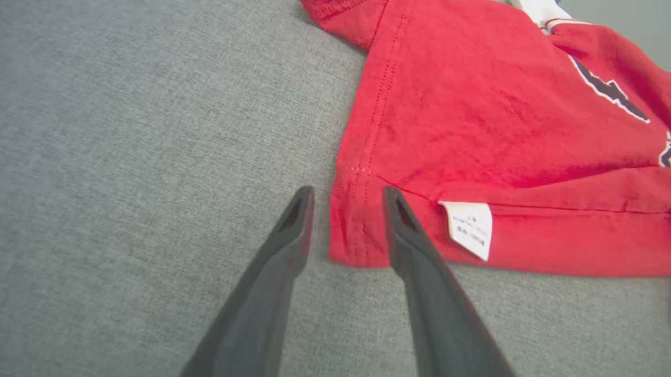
From the viewpoint of this photo, pixel (200,330) is 109 mm away.
The picture puts the hem located at (352,233) at a depth of 122 mm.
Of pixel (101,228) and pixel (494,183), nearest the camera position is pixel (101,228).
The estimated depth of pixel (230,21) from the camera is 151 mm.
Pixel (496,321) lies at roughly 134 mm from the camera.
Relative to the camera, pixel (332,24) sits at a depth of 161 mm.
The distance between the lens and pixel (149,214) is 114 mm.
